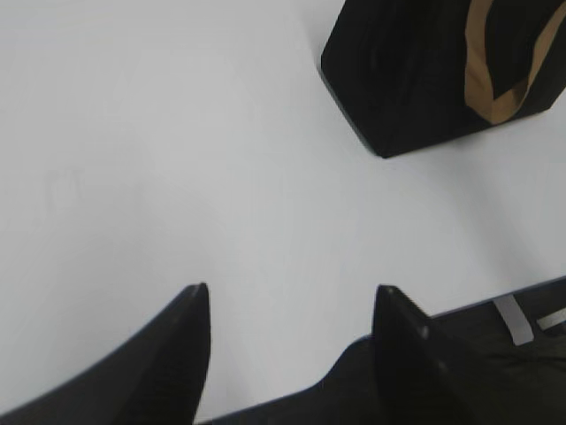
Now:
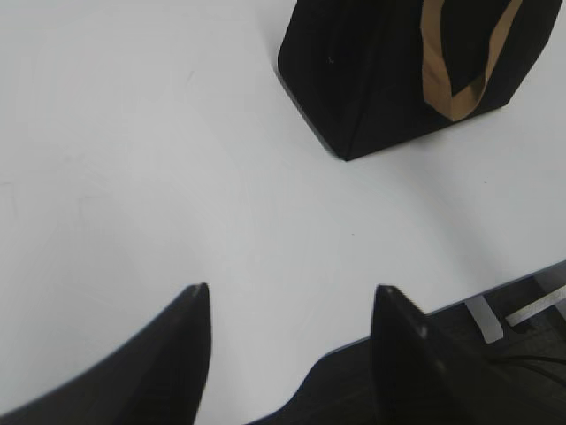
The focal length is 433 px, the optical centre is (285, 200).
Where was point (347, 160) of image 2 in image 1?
[385, 158]
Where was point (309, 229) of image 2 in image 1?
[346, 223]
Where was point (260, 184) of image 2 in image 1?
[300, 177]
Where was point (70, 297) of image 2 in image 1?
[125, 273]
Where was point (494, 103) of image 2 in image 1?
[536, 107]
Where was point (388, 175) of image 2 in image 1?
[425, 175]
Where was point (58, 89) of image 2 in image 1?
[117, 81]
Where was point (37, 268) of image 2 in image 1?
[96, 245]
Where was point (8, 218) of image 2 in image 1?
[71, 197]
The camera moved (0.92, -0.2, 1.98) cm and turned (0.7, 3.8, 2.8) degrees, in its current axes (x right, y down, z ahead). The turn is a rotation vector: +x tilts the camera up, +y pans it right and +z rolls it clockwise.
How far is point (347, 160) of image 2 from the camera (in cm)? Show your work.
Match in image 1: (385, 158)
Lens distortion: small
Without the rotation = (385, 158) rotated by (-0.7, -3.8, -2.8) degrees = (353, 160)
Disparity in x = 353 − 347 = 6 px, too small to triangulate
Estimated depth ≈ 42.2 cm
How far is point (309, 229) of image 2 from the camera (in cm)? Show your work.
Match in image 1: (346, 223)
Lens distortion: small
Without the rotation = (346, 223) rotated by (-0.7, -3.8, -2.8) degrees = (318, 226)
Disparity in x = 318 − 309 = 9 px, too small to triangulate
Estimated depth ≈ 37.7 cm
